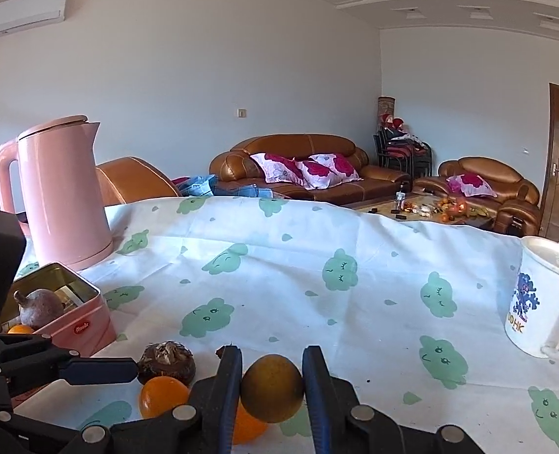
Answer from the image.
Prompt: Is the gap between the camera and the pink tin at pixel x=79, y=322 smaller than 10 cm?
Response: no

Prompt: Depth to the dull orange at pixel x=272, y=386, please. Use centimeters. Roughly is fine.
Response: 10 cm

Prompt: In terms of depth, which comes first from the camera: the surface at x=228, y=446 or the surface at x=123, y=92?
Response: the surface at x=228, y=446

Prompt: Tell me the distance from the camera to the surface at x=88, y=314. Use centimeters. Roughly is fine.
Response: 21 cm

